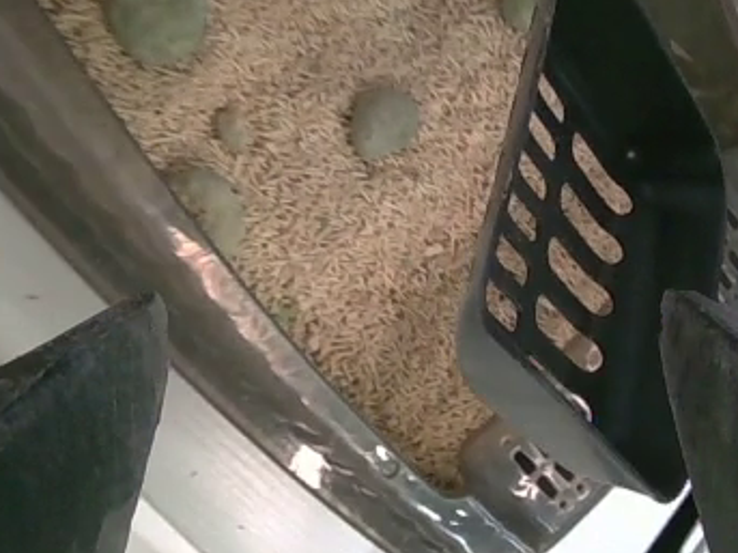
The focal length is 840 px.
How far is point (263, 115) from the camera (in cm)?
31.2
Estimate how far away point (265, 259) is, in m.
0.316
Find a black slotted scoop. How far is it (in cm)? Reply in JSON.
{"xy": [605, 199], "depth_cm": 23.0}
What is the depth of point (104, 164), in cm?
20.5
